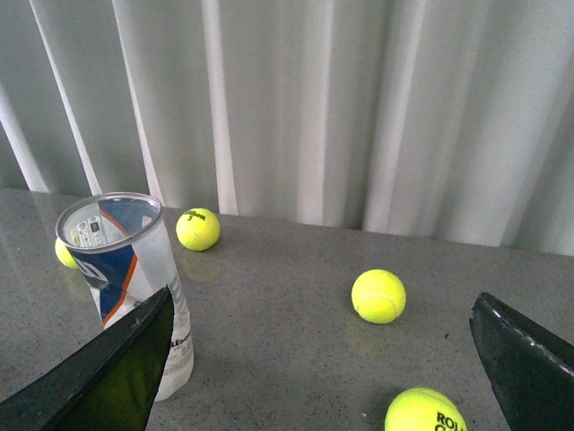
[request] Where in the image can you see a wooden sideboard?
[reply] not visible
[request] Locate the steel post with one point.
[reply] no steel post in this image
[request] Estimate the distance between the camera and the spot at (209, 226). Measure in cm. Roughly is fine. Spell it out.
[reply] fifty-seven centimetres
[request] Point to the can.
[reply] (134, 277)
